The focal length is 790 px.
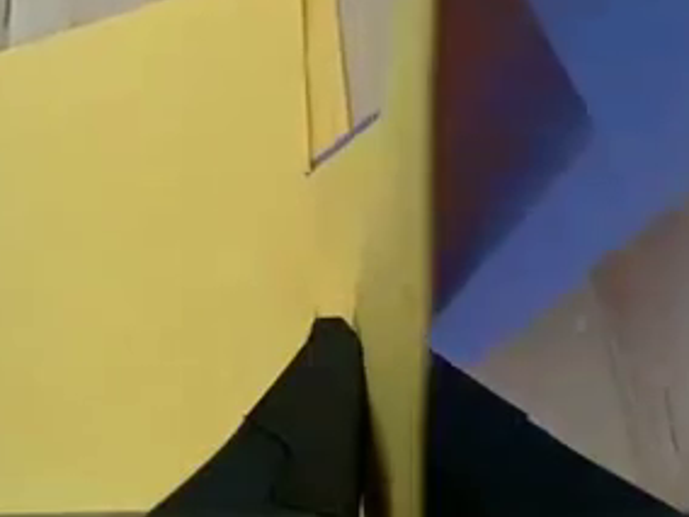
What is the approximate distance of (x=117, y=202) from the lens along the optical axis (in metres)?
0.35

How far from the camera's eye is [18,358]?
34.5 cm

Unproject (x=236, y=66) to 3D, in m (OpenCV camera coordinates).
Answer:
(-0.048, -0.085, 0.344)

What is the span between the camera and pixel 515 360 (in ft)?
0.88

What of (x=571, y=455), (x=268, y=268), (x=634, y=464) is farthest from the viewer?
(x=268, y=268)

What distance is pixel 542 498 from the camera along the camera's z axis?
2.44 inches

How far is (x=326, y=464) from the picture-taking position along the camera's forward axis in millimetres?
66

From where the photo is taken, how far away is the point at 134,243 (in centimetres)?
33.8

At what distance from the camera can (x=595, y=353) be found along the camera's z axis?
0.26 meters

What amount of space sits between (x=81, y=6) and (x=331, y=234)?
0.20m

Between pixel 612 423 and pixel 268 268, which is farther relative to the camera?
pixel 268 268

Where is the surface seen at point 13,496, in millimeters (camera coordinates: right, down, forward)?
(-140, 100, 326)

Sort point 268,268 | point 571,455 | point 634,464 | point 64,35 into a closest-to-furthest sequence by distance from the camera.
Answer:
point 571,455 → point 634,464 → point 268,268 → point 64,35

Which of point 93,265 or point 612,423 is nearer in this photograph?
point 612,423

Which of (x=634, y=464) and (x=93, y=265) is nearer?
(x=634, y=464)

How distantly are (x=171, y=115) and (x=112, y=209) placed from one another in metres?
0.05

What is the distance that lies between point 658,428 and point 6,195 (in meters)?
0.30

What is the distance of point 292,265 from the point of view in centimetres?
30.7

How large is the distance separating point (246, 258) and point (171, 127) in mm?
77

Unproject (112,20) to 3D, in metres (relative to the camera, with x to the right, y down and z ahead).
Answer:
(-0.116, -0.119, 0.382)

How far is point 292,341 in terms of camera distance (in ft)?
0.98

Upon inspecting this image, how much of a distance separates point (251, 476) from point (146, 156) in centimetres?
30.4
